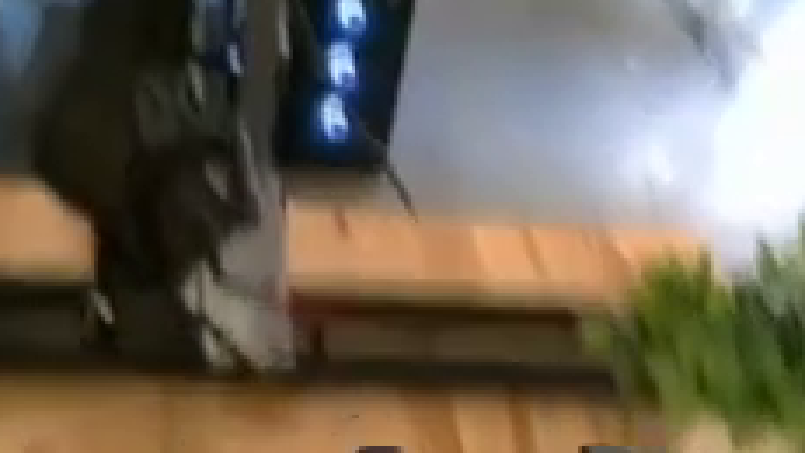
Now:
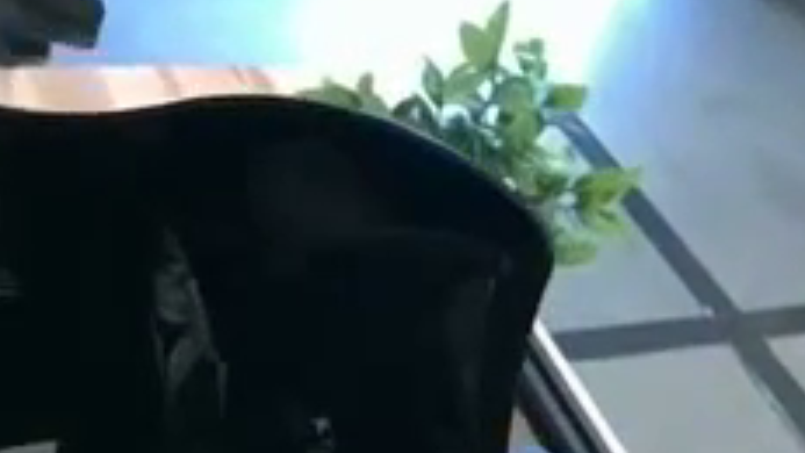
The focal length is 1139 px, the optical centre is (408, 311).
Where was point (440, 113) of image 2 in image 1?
[774, 305]
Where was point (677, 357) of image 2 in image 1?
out of view
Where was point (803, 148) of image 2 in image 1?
out of view
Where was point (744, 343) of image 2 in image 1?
out of view
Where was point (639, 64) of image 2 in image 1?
out of view
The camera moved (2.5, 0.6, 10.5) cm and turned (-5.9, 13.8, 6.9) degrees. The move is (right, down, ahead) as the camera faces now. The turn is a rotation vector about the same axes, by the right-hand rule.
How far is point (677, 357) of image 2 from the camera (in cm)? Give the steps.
Same point in image 1: out of view, so can't triangulate
Estimated depth ≈ 198.6 cm
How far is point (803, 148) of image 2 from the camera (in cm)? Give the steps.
Same point in image 1: out of view, so can't triangulate
Estimated depth ≈ 267.4 cm
